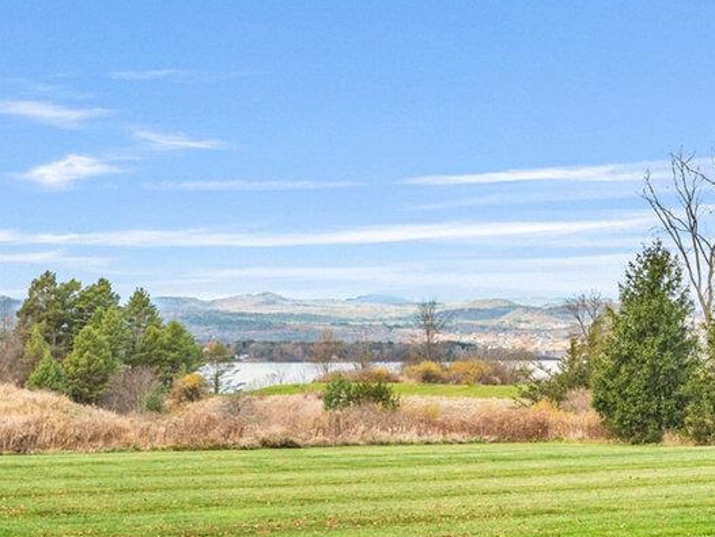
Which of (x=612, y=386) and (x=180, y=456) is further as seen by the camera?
(x=612, y=386)

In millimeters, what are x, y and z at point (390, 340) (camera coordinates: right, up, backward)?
(2324, -5378, -77374)

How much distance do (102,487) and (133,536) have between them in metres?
4.97

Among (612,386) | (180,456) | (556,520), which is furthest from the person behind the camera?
(612,386)

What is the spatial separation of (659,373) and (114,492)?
17181 millimetres

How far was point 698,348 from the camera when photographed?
1178 inches

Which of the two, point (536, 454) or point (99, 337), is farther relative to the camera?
point (99, 337)

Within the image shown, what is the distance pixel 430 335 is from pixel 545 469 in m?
52.6

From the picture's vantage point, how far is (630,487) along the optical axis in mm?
17152

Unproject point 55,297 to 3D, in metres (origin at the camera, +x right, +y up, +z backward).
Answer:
(-19.00, -1.83, -65.21)

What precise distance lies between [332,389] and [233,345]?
1655 inches

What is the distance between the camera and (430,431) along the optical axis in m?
29.4

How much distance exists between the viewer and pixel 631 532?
1264cm

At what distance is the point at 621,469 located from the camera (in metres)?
20.1

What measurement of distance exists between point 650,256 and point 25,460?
17226 mm

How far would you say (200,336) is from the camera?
252ft

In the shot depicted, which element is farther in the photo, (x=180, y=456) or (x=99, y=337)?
(x=99, y=337)

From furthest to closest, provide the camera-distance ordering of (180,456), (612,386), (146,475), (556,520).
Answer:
(612,386)
(180,456)
(146,475)
(556,520)

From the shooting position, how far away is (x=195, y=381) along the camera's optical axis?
5691 centimetres

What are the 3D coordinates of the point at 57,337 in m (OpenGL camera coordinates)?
(-18.91, -4.39, -65.26)

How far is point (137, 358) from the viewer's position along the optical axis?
61822 mm

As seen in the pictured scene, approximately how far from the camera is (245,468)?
68.0ft

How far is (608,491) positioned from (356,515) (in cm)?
475
